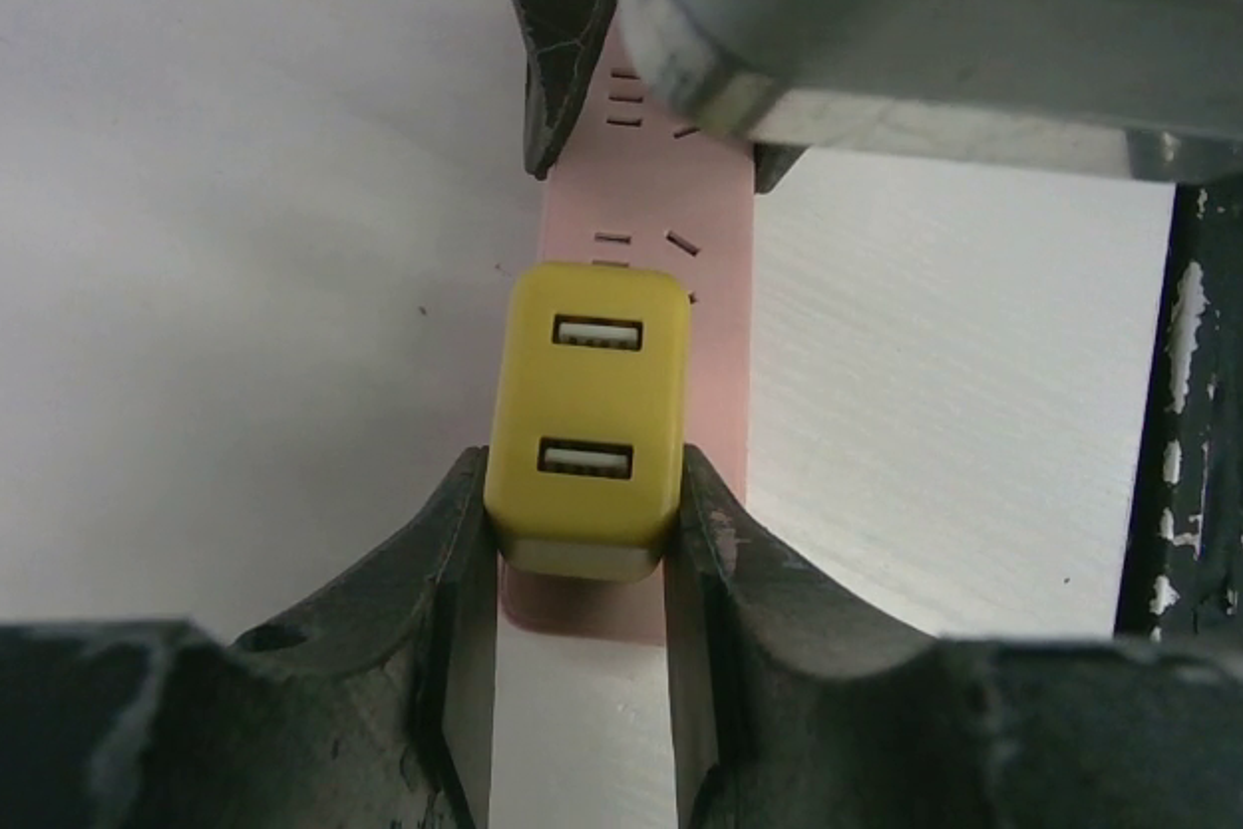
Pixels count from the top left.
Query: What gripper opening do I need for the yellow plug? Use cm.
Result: 2.5
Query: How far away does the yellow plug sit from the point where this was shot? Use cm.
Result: 11.3
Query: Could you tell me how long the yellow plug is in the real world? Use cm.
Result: 4.3
